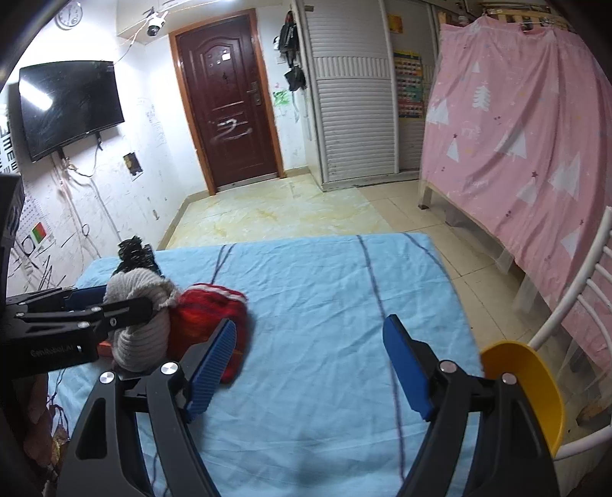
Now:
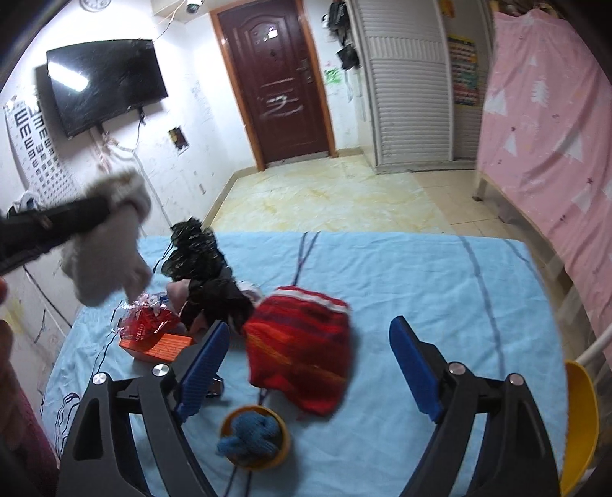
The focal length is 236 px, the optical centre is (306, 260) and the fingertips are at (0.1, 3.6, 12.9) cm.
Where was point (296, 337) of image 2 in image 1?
[200, 318]
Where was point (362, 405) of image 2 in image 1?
[255, 374]
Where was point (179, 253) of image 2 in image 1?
[124, 265]
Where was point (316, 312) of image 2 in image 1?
[215, 299]
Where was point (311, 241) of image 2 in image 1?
[228, 251]
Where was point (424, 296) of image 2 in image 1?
[313, 287]
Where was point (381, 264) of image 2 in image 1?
[280, 264]
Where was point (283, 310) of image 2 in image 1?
[191, 299]
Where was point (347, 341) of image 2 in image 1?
[243, 323]
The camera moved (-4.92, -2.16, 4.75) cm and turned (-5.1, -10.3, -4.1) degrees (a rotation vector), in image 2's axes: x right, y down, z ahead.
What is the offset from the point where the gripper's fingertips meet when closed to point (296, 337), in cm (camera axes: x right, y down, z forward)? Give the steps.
In image 1: (200, 318)
Lens distortion: too large to triangulate
Depth by eye ≈ 13.1 cm
Right of the camera = (x - centre x) * depth / focal length = (296 - 306) * 13.1 / 236 = -0.6 cm
Down from the camera = (y - centre y) * depth / focal length = (337 - 260) * 13.1 / 236 = 4.3 cm
Offset = (right, down, depth) - fingertips = (-0.6, 4.3, 13.1) - (0.1, 3.6, 12.9) = (-0.7, 0.7, 0.2) cm
Would closing now pinch that exact spot? yes
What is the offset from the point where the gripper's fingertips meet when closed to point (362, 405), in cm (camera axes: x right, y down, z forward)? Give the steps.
In image 1: (255, 374)
Lens distortion: too large to triangulate
Depth by eye ≈ 12.4 cm
Right of the camera ≈ 3.4 cm
Down from the camera ≈ 9.0 cm
Offset = (right, down, depth) - fingertips = (3.4, 9.0, 12.4) - (0.1, 3.6, 12.9) = (3.3, 5.4, -0.5) cm
Would closing now pinch that exact spot? no
